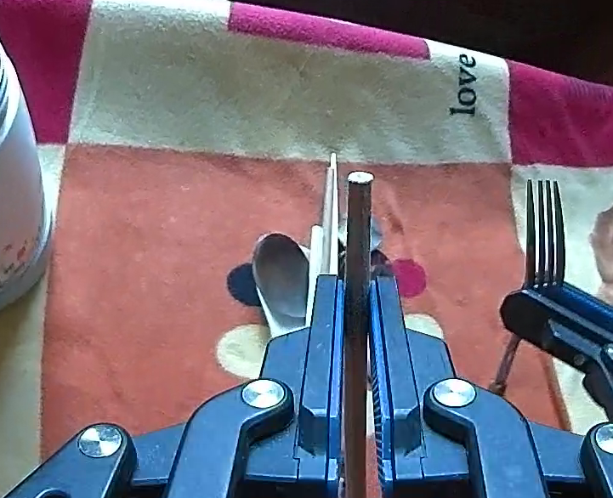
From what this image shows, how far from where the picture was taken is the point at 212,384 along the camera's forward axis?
0.274 metres

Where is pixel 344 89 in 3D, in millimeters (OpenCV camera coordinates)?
(27, -114, 365)

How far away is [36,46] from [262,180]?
0.575 ft

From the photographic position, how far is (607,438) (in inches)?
2.64

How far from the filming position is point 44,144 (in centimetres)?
29.4

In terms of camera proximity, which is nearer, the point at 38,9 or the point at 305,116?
the point at 38,9

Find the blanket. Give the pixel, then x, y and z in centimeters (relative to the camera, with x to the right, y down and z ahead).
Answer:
(155, 226), at (-9.0, -1.2, 30.3)

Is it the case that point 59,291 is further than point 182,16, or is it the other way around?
point 182,16

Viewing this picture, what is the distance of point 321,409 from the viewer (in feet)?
0.266

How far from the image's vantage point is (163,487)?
0.072 metres

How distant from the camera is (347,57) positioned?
14.23 inches

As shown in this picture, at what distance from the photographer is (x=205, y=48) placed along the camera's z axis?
32.5 centimetres

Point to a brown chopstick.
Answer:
[356,379]

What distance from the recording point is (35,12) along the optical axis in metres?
0.281

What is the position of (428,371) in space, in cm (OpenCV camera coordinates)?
(2.1, 2.2, 9.0)

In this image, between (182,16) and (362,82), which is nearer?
(182,16)

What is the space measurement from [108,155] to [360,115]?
180mm

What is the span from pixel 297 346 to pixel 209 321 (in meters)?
0.200

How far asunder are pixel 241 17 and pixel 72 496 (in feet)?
1.087
